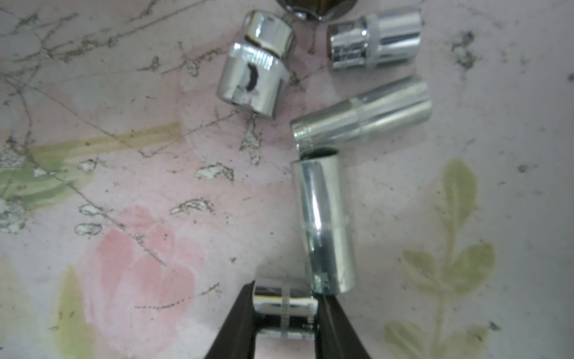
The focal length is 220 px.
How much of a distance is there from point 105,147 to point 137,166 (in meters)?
0.018

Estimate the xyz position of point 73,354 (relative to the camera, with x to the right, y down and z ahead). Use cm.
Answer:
(-11.5, 8.7, 11.9)

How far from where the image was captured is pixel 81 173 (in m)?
0.106

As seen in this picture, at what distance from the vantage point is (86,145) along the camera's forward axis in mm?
104

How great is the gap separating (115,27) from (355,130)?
0.378 ft

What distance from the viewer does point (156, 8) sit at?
0.093 meters

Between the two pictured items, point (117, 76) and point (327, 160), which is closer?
point (327, 160)

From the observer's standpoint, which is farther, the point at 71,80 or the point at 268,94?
the point at 71,80

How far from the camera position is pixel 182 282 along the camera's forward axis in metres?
0.107

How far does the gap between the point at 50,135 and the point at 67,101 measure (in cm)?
1.9

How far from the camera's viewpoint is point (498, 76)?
8.4cm

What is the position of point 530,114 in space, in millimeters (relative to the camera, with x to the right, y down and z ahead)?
(93, -23, 84)

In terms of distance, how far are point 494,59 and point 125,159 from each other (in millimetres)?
161

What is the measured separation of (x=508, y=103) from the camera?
0.084 m

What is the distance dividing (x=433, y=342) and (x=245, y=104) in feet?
0.395

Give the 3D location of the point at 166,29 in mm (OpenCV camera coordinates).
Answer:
(-54, -62, 93)

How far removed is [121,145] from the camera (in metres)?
0.102

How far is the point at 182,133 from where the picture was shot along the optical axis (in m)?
0.098

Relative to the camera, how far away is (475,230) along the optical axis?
0.091 m

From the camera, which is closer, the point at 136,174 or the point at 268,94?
the point at 268,94

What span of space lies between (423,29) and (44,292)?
216 mm
